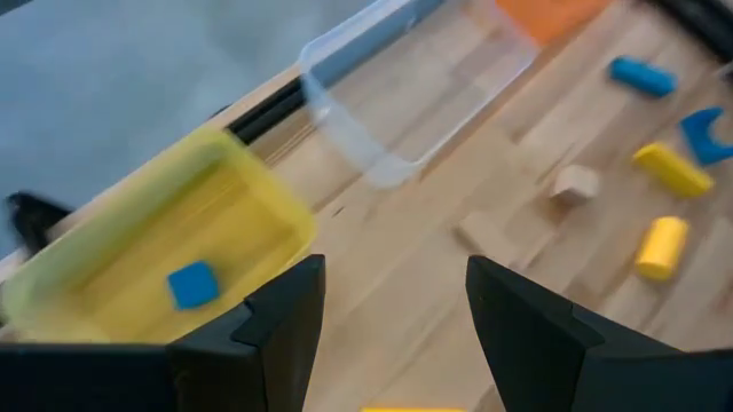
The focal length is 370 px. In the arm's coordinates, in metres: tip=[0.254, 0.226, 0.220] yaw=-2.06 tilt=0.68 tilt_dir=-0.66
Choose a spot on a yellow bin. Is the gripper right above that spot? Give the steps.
Yellow bin: at (173, 245)
Going straight down, the gripper lands at: (346, 312)
Offset right in the picture ≈ -0.153 m
Offset up in the picture ≈ 0.056 m
Picture right, in the arm's axes = (cos(yaw), sin(yaw)) = (cos(-2.06), sin(-2.06)) = (-0.470, -0.883)
Picture up, in the arm's axes = (-sin(yaw), cos(yaw)) = (0.883, -0.470)
Move = offset right · picture right + offset up · picture up = -0.153 · (-0.470, -0.883) + 0.056 · (0.883, -0.470) = (0.121, 0.109) m
New position = tip + move = (0.254, 0.226) + (0.121, 0.109) = (0.375, 0.335) m
Length of the move = √(0.121² + 0.109²) = 0.163 m
Lined up (within 0.02 m)? 0.163 ≥ 0.02, so no
